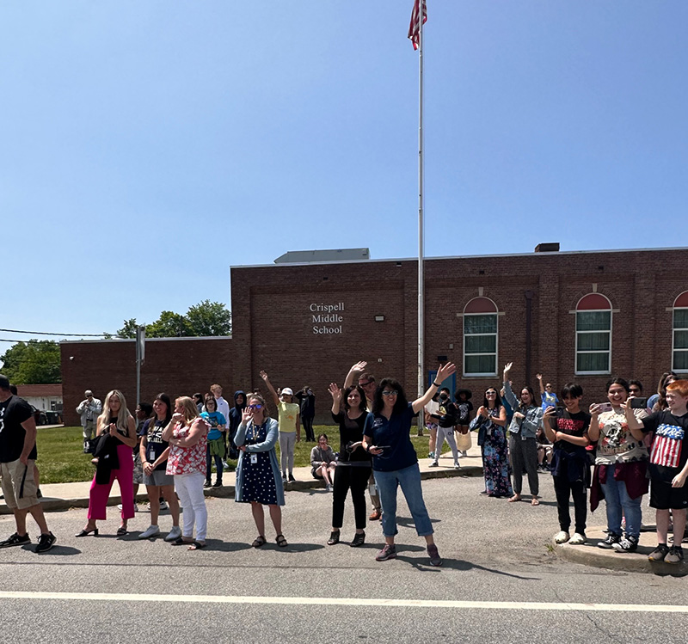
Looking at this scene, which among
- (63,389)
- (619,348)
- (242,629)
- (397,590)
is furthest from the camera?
(63,389)

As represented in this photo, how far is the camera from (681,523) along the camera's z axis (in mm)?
5383

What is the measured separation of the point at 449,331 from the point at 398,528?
1927cm

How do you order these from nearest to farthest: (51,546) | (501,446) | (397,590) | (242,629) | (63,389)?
(242,629), (397,590), (51,546), (501,446), (63,389)

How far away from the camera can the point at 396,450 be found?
232 inches

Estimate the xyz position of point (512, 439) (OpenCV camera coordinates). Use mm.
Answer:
(2712, 1891, 9203)

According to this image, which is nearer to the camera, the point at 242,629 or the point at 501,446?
the point at 242,629

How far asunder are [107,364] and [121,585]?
26.7 meters

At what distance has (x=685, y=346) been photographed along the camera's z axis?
2528 centimetres

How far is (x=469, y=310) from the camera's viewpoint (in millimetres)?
26141

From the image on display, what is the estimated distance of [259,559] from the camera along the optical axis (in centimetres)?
610

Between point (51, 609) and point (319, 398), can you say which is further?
point (319, 398)

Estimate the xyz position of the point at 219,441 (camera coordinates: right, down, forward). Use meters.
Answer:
(-2.32, 2.23, 10.70)

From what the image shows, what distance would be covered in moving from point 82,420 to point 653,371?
22.8 metres

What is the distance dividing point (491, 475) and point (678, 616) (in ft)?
17.6

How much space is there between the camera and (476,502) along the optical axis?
925cm

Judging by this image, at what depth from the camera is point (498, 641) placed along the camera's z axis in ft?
12.9

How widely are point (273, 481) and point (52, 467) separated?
8.95 meters

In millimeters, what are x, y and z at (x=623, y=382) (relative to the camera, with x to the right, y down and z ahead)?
(2948, 634, 6039)

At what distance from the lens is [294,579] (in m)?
5.39

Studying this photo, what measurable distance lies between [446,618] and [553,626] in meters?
0.77

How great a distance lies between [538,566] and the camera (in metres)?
5.77
